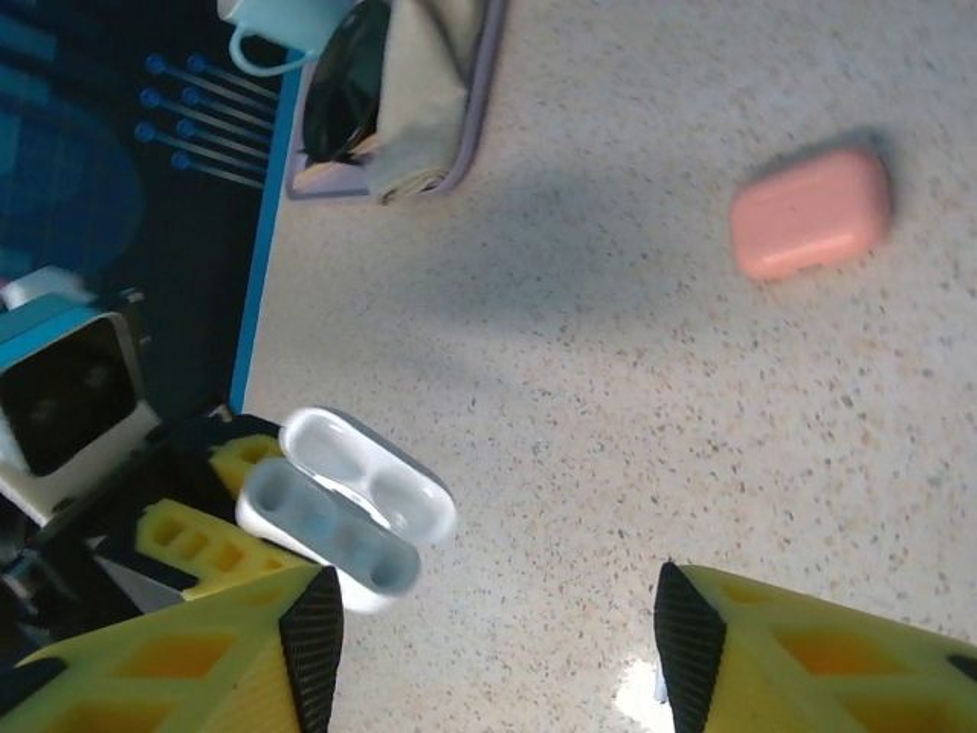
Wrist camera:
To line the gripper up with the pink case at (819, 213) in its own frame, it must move 1 in up.
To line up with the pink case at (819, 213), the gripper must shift right.
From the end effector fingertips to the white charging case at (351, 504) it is 4 in.
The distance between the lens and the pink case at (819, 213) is 9 in.
